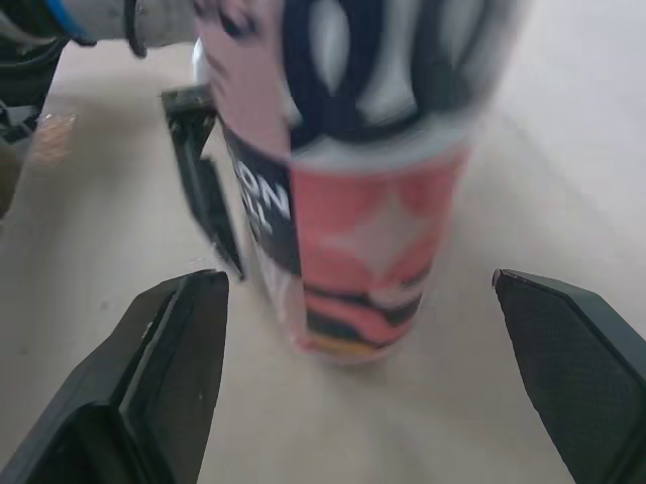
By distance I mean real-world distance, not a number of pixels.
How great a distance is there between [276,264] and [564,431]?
7.6 centimetres

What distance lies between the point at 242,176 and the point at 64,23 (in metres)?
0.21

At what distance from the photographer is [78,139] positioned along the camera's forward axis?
0.26 meters

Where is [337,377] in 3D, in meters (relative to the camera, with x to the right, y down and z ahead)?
(0.005, 0.052, 0.151)

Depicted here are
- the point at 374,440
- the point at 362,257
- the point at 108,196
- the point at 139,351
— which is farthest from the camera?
the point at 108,196

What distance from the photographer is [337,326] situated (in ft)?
0.41

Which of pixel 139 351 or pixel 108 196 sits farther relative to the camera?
pixel 108 196

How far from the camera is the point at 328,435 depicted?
0.460ft

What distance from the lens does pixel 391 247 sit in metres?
0.10

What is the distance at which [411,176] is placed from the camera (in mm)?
82

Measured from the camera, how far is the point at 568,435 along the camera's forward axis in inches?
2.85

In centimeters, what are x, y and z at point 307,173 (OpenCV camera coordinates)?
(-0.4, -1.3, 8.0)

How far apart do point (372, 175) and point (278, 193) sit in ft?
0.07

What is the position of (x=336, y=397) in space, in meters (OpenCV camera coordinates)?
(0.004, 0.058, 0.147)

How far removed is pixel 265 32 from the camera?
0.212ft

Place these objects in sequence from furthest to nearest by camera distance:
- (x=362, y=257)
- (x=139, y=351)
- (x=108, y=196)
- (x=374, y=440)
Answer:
(x=108, y=196), (x=374, y=440), (x=362, y=257), (x=139, y=351)

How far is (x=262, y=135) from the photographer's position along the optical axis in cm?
7.8

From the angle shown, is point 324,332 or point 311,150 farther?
point 324,332

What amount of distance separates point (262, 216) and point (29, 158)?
232 millimetres

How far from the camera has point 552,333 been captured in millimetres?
77

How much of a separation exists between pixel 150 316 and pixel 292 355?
0.315 feet

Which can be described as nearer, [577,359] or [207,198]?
[577,359]
